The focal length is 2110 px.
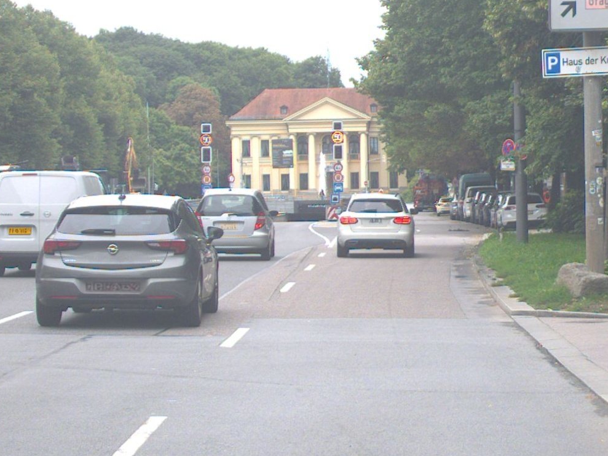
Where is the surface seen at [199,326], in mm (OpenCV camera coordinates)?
(-1109, 1037, 22403)

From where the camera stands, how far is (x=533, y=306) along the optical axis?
26.6 meters

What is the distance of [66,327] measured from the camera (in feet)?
74.1

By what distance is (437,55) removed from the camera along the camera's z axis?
171 feet

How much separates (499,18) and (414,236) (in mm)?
6636

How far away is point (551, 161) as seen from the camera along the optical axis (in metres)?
40.1

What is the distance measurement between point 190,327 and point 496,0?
773 inches

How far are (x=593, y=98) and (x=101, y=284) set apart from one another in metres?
15.1

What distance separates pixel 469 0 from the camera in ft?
143

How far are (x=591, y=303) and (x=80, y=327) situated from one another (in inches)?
238

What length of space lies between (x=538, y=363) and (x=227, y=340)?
4.26 m

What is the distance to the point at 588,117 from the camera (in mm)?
35289

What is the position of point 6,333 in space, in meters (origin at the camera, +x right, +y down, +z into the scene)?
(-3.25, 1.14, 23.19)

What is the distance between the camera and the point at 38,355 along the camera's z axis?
1989 cm

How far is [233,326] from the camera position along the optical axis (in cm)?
2444

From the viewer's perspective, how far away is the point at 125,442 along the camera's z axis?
13.0 meters

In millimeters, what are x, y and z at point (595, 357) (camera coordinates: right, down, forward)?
(2662, 1181, 19182)
